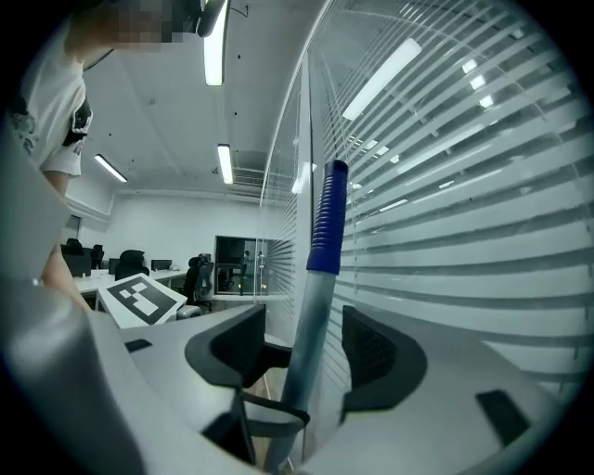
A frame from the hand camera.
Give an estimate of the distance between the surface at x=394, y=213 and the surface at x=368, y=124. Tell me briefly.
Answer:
About 15.2 centimetres apart.
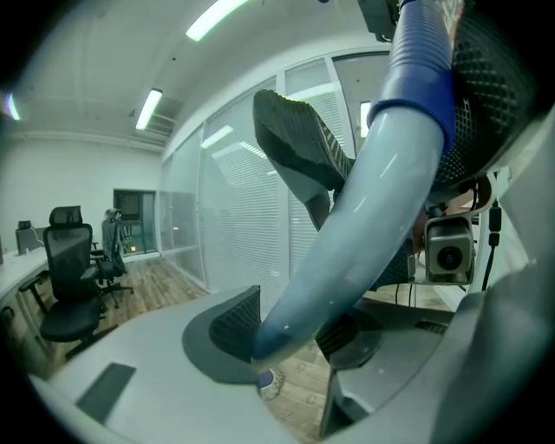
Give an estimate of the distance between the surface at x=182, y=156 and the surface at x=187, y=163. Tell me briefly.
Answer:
About 36.9 centimetres apart.
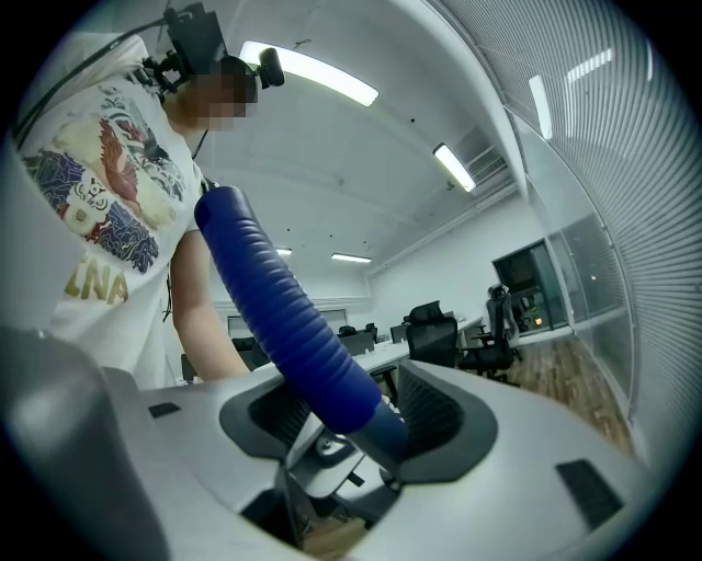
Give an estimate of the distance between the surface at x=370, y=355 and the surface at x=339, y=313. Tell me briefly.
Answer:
About 386.8 centimetres apart.
